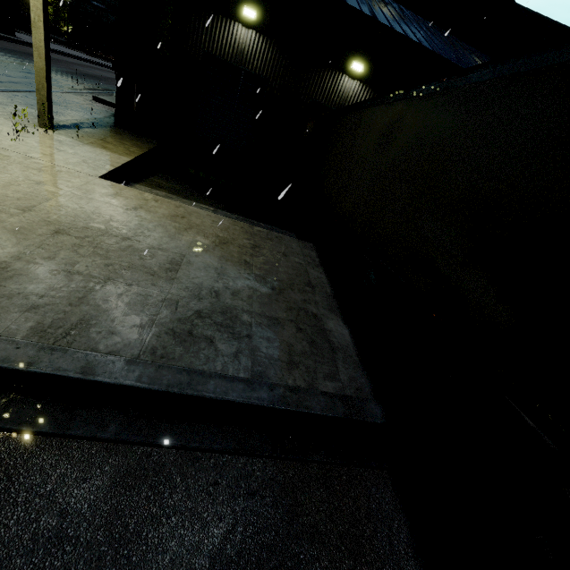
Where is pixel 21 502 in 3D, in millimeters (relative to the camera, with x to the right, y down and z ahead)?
(-1900, 1565, 2059)

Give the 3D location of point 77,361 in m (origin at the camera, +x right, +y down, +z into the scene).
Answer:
(-2.01, 0.74, 2.77)

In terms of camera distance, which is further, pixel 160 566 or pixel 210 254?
pixel 210 254

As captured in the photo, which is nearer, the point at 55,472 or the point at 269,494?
the point at 55,472

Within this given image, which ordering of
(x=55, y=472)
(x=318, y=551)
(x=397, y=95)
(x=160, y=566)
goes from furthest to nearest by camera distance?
(x=397, y=95) → (x=318, y=551) → (x=55, y=472) → (x=160, y=566)

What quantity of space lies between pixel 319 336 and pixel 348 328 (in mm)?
745

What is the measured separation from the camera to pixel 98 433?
99.5 inches

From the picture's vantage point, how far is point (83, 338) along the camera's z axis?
3.03 m

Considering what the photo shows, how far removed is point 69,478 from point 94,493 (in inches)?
9.4

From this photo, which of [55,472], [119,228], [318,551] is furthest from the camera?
[119,228]

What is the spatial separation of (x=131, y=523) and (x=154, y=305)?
2310 millimetres

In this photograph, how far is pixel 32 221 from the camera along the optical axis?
4.39 m

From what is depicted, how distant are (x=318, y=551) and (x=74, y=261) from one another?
14.4 feet

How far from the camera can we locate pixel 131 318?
11.4 ft

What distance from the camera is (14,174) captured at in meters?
5.41

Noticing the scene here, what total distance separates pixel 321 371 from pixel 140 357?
224 cm

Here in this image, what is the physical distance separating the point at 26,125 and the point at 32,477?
9593 mm

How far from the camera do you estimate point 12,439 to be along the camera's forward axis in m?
2.34

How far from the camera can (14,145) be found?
21.2 ft

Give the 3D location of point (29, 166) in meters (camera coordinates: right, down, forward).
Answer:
(-5.25, -2.43, 5.88)

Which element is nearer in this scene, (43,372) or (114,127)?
(43,372)

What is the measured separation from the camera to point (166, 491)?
2.41 meters

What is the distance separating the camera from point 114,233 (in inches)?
194
